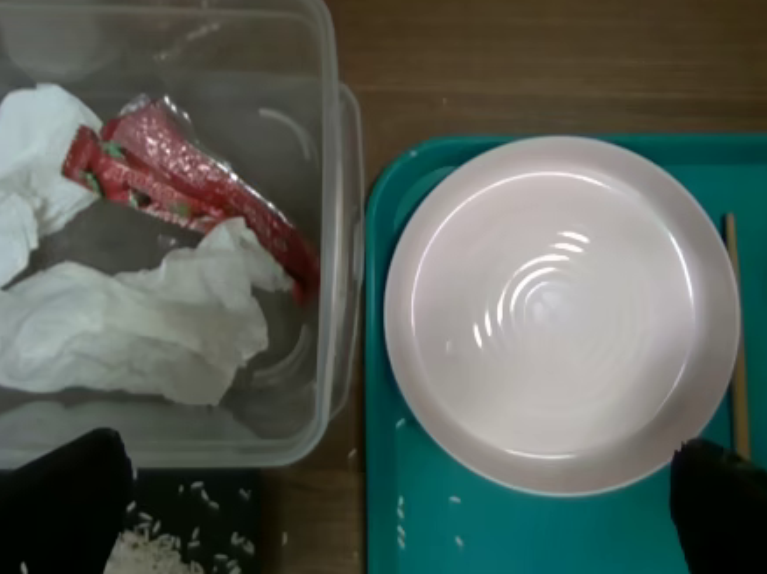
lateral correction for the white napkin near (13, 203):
left
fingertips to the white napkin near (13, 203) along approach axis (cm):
18.9
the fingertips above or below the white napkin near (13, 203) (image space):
below
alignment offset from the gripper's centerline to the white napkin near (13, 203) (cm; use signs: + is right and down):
-19.1, 2.5
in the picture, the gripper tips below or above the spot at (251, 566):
above
